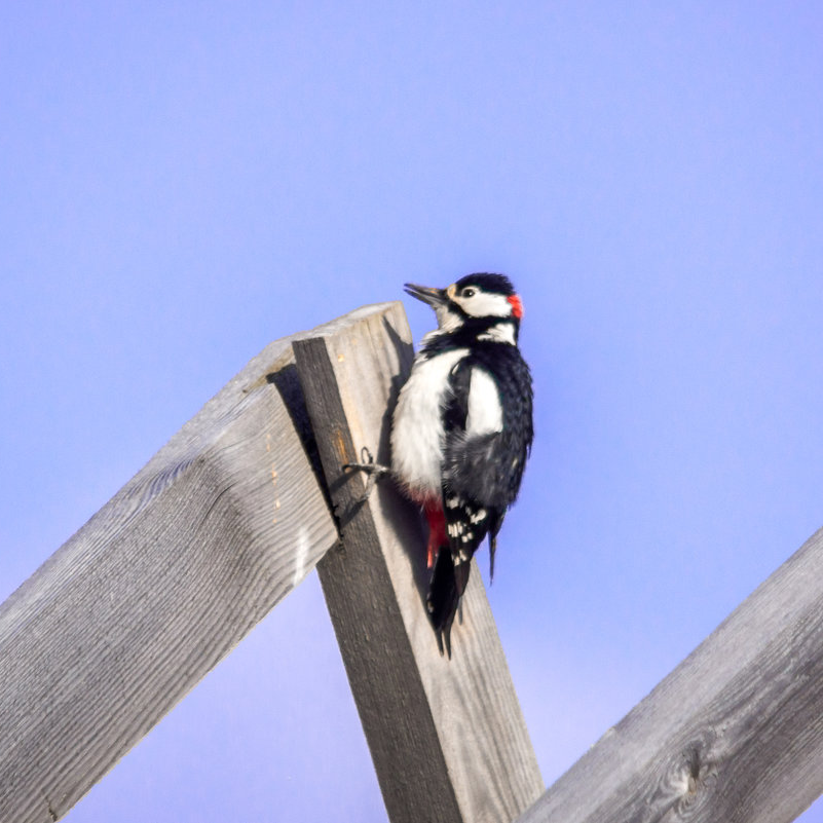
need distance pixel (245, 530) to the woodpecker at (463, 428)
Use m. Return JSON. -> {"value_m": 0.271}
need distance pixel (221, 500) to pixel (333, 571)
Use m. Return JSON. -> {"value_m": 0.081}
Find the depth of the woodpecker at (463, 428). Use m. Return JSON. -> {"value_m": 0.842}
